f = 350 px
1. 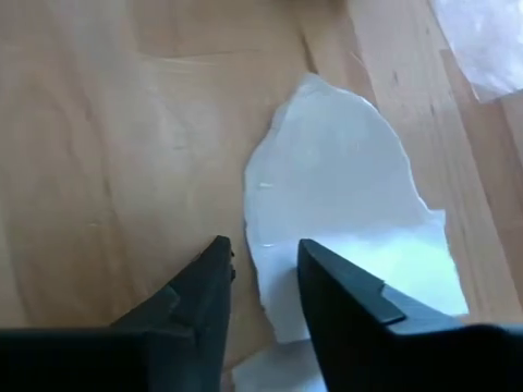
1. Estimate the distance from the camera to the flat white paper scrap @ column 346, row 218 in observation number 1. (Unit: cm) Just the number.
12.0
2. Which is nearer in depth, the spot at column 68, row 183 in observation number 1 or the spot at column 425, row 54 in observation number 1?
spot at column 68, row 183 in observation number 1
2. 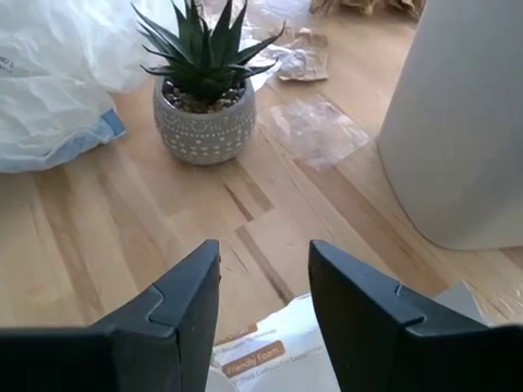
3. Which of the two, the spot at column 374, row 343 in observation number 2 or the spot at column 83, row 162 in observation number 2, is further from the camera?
spot at column 83, row 162 in observation number 2
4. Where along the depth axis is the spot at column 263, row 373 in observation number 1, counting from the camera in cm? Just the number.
10.2
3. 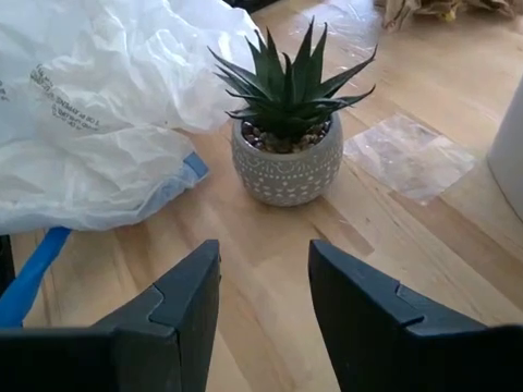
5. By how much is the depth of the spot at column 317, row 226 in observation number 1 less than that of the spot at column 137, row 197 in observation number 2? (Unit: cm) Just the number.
19.8
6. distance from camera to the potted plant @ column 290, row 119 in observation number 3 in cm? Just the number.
26.0
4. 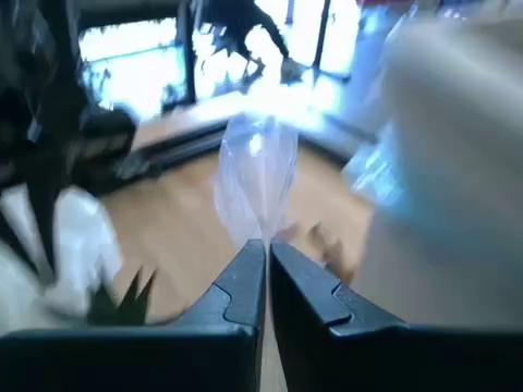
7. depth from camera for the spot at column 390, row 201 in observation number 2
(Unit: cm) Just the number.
32.2
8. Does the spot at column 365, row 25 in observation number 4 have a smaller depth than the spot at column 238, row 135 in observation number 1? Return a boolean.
False
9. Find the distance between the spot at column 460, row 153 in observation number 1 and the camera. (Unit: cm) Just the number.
15.0
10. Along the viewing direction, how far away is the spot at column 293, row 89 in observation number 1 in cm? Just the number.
12.0
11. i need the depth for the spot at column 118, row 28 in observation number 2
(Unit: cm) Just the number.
30.9
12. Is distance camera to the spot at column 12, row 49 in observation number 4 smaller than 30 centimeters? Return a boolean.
True
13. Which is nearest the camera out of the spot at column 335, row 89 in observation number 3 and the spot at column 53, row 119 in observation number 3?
spot at column 335, row 89 in observation number 3
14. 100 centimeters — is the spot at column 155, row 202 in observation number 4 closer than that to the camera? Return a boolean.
True
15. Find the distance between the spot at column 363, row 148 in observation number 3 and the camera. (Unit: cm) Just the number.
34.3
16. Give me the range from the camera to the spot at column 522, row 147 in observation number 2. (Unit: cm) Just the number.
19.9
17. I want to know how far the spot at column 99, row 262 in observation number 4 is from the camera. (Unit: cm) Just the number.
32.0
